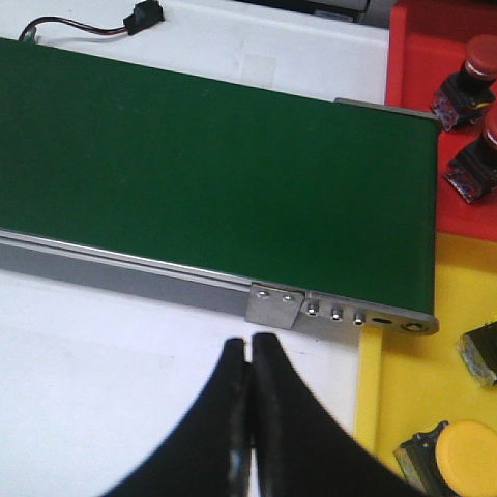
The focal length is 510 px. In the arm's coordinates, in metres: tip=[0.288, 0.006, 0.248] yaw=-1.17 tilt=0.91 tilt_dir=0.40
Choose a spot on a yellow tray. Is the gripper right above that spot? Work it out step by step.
Yellow tray: pixel (405, 384)
Going straight down, the gripper lands at: (257, 484)
Error right in the picture: about 0.102 m
Error up in the picture: about 0.058 m
Picture right, in the arm's axes = (cos(yaw), sin(yaw)) = (cos(-1.17), sin(-1.17)) = (0.390, -0.921)
Picture up, in the arm's axes = (-sin(yaw), cos(yaw)) = (0.921, 0.390)
Move = error right * picture right + error up * picture up = 0.102 * (0.390, -0.921) + 0.058 * (0.921, 0.390) = (0.093, -0.071) m
Target = tip + move = (0.288, 0.006) + (0.093, -0.071) = (0.381, -0.065) m
Length of the move = sqrt(0.093^2 + (-0.071)^2) = 0.117 m
Lined up (within 0.02 m)? 0.117 >= 0.02, so no
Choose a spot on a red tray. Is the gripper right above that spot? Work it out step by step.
Red tray: pixel (414, 62)
Going straight down, the gripper lands at: (257, 484)
Error right in the picture: about 0.163 m
Error up in the picture: about 0.359 m
Picture right, in the arm's axes = (cos(yaw), sin(yaw)) = (cos(-1.17), sin(-1.17)) = (0.390, -0.921)
Picture up, in the arm's axes = (-sin(yaw), cos(yaw)) = (0.921, 0.390)
Move = error right * picture right + error up * picture up = 0.163 * (0.390, -0.921) + 0.359 * (0.921, 0.390) = (0.394, -0.010) m
Target = tip + move = (0.288, 0.006) + (0.394, -0.010) = (0.682, -0.004) m
Length of the move = sqrt(0.394^2 + (-0.010)^2) = 0.394 m
Lined up (within 0.02 m)? 0.394 >= 0.02, so no
